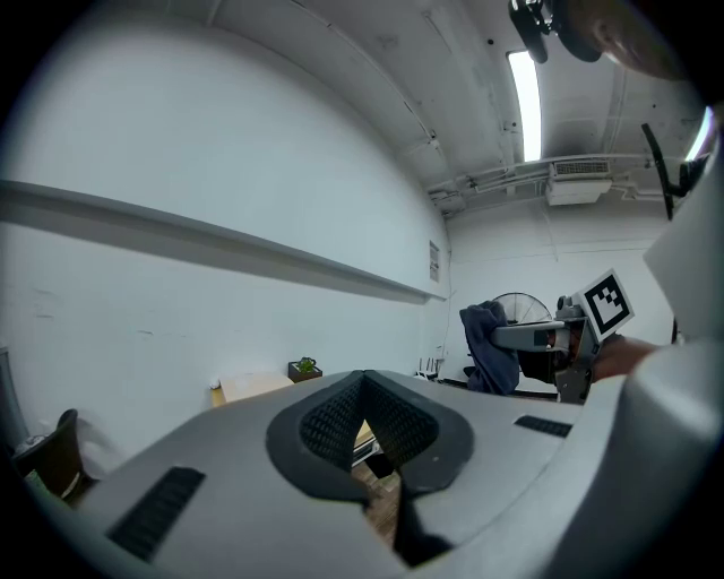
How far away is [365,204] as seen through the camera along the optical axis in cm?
128.4

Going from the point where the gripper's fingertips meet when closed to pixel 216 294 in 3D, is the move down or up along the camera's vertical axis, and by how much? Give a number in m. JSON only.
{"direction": "up", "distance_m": 0.033}

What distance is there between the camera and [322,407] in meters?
0.070

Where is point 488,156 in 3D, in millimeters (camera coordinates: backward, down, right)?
(-1620, -1794, 1677)

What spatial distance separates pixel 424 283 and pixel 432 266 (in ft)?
1.477

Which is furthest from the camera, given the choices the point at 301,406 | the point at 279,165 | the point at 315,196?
the point at 315,196

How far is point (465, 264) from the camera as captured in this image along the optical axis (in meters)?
2.652

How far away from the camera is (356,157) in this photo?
123.3 centimetres

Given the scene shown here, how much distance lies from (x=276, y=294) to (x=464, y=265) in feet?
9.439

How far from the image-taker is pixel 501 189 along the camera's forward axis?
7.011 feet

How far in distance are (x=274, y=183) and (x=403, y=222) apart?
52.38 inches

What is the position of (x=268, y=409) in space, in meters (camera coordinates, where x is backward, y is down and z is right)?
(-0.062, 0.054, -0.042)

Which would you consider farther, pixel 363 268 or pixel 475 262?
pixel 475 262

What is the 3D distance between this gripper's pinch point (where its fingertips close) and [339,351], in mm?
1213

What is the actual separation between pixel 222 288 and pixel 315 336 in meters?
0.627

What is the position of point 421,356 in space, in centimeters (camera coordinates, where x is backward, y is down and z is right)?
(-226.1, 94.3, 83.3)

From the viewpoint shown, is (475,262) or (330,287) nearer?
(330,287)

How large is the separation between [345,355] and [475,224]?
9.994 feet

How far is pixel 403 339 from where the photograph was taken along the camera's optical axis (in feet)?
6.296

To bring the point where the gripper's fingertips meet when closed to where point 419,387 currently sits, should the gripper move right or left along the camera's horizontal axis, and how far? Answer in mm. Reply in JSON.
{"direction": "right", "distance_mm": 22}

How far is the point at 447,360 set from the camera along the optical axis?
2.532 metres

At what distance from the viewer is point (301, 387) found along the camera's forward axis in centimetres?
8.5

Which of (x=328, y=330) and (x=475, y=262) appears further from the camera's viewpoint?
(x=475, y=262)

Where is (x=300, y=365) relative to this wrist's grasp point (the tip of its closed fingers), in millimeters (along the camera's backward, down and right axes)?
(-758, 364, -351)

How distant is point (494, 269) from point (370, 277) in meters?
2.227

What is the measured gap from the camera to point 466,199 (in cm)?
252.5

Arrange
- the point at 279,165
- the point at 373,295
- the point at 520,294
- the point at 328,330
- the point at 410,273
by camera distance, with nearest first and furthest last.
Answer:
the point at 279,165
the point at 328,330
the point at 373,295
the point at 410,273
the point at 520,294
